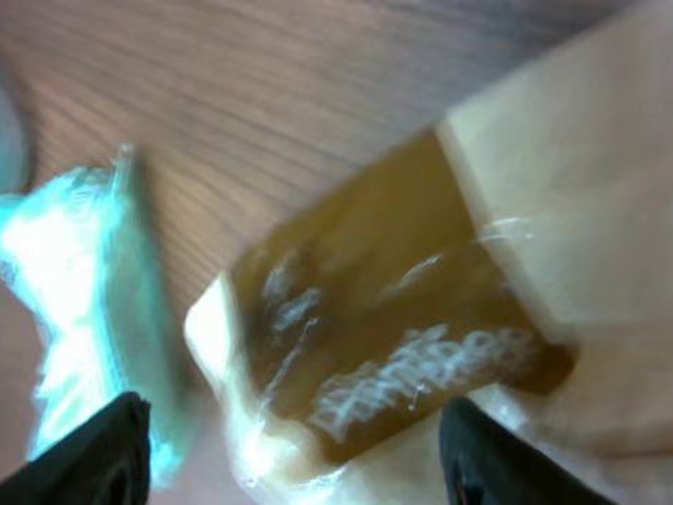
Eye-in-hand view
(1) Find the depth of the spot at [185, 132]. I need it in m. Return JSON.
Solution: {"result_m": 0.149}
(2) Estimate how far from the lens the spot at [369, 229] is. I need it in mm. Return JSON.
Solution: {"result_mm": 126}
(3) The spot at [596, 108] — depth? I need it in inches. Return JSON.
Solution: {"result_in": 4.0}
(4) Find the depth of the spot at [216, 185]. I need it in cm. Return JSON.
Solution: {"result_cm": 15.0}
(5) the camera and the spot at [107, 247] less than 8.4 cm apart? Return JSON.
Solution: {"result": false}
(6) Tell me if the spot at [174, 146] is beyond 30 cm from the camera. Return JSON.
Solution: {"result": false}
